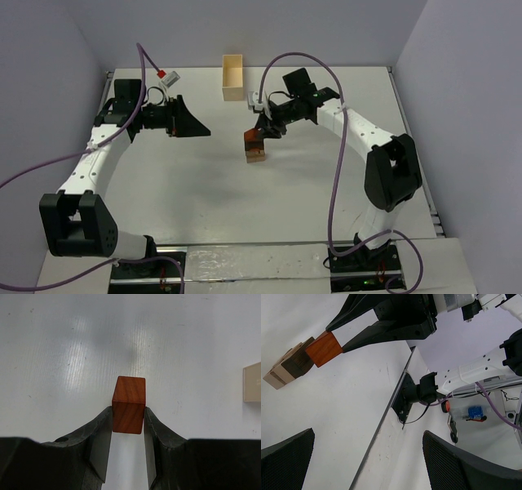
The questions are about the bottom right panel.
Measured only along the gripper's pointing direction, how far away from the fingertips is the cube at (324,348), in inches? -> 5.3 in.
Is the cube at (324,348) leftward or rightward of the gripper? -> Left.
